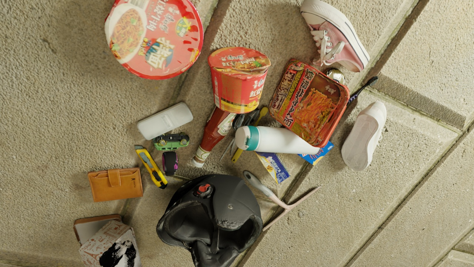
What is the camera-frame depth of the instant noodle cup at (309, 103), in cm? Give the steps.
Edges: (277, 86), (339, 121)
True span parallel to the image plane ~ 17.4 cm
Span in pixels = sqrt((339 - 277)**2 + (121 - 86)**2) = 71 px
Focal length ~ 340 px
Distance from the camera = focal length * true span / span in pixels = 340 * 17.4 / 71 = 83.3 cm
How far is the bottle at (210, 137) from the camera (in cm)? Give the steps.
Edges: (226, 111), (197, 167)
True span parallel to the image plane ~ 16.1 cm
Span in pixels = sqrt((226 - 197)**2 + (167 - 111)**2) = 63 px
Distance from the camera = focal length * true span / span in pixels = 340 * 16.1 / 63 = 86.9 cm
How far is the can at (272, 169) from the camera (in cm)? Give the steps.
Edges: (256, 151), (279, 183)
True span parallel to the image plane ~ 11.0 cm
Span in pixels = sqrt((279 - 256)**2 + (183 - 151)**2) = 39 px
Distance from the camera = focal length * true span / span in pixels = 340 * 11.0 / 39 = 95.9 cm
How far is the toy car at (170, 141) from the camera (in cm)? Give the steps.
Edges: (152, 142), (189, 139)
True span parallel to the image plane ~ 9.4 cm
Span in pixels = sqrt((189 - 152)**2 + (142 - 139)**2) = 37 px
Distance from the camera = focal length * true span / span in pixels = 340 * 9.4 / 37 = 86.4 cm
